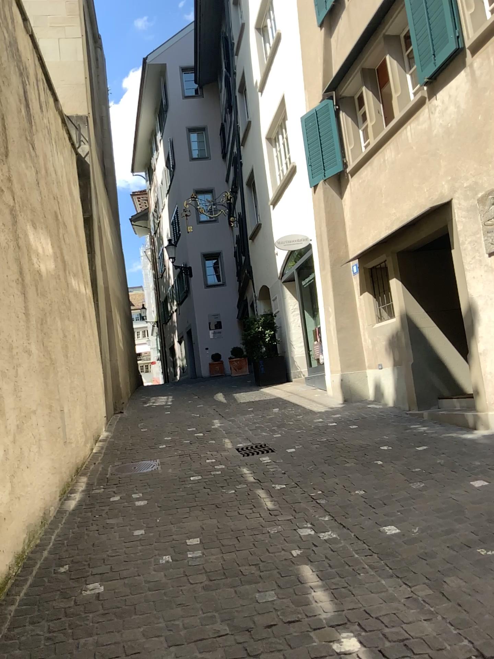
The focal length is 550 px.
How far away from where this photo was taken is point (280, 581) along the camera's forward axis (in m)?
2.96

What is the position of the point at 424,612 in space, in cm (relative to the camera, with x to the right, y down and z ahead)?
(83, 134, 258)

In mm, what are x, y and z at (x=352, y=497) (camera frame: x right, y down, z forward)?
(804, 1301, 4223)

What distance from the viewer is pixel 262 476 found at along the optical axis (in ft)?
16.4

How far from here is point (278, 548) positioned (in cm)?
340

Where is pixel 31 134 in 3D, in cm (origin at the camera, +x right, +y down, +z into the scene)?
(-192, -171, 484)

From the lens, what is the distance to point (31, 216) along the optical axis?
4.65m

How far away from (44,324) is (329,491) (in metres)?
2.77

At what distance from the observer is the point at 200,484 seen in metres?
4.86

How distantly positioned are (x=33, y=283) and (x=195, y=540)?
2413 millimetres

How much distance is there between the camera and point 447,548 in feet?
10.5

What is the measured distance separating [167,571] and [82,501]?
1.63 m

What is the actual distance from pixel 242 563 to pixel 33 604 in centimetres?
114

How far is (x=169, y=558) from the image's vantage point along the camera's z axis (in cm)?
333

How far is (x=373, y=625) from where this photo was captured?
98.7 inches

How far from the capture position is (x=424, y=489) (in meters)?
4.18
